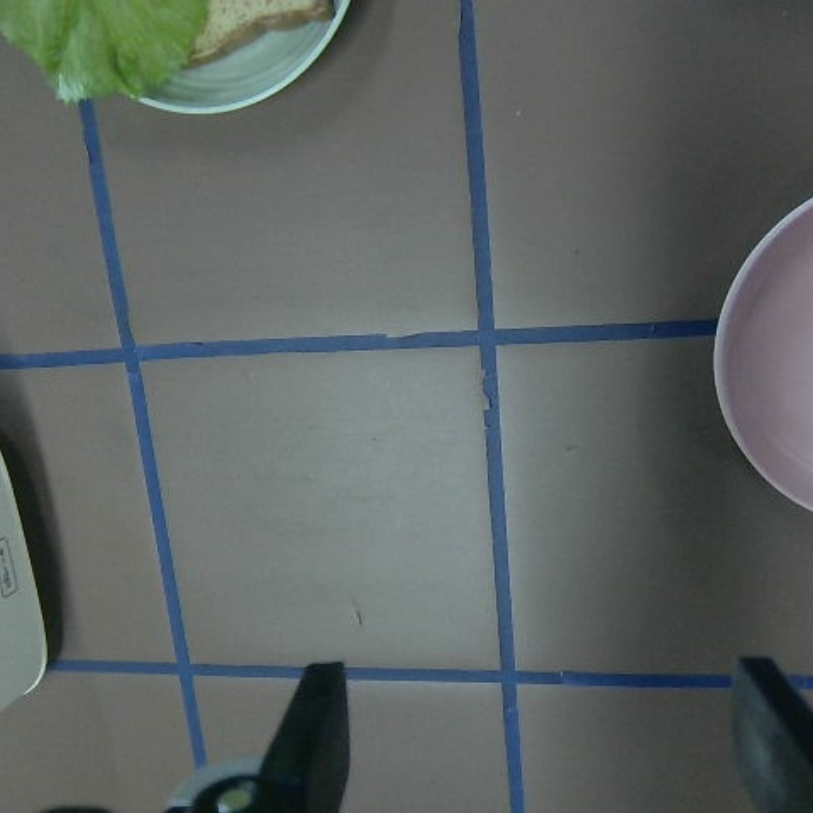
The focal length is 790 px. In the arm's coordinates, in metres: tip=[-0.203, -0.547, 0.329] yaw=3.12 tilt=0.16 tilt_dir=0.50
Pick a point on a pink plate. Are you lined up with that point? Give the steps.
Pink plate: pixel (788, 292)
Where the gripper would land: (575, 396)
Gap right in the picture ≈ 0.121 m
Gap up in the picture ≈ 0.063 m
Picture right, in the arm's axes = (cos(yaw), sin(yaw)) = (cos(3.12), sin(3.12)) = (-1.000, 0.022)
Picture up, in the arm's axes = (-sin(yaw), cos(yaw)) = (-0.022, -1.000)
Move = gap right · picture right + gap up · picture up = 0.121 · (-1.000, 0.022) + 0.063 · (-0.022, -1.000) = (-0.122, -0.060) m
Target = tip + move = (-0.203, -0.547) + (-0.122, -0.060) = (-0.325, -0.607) m
Length of the move = √((-0.122)² + (-0.060)²) = 0.136 m
Lined up (within 0.02 m)? 0.136 ≥ 0.02, so no
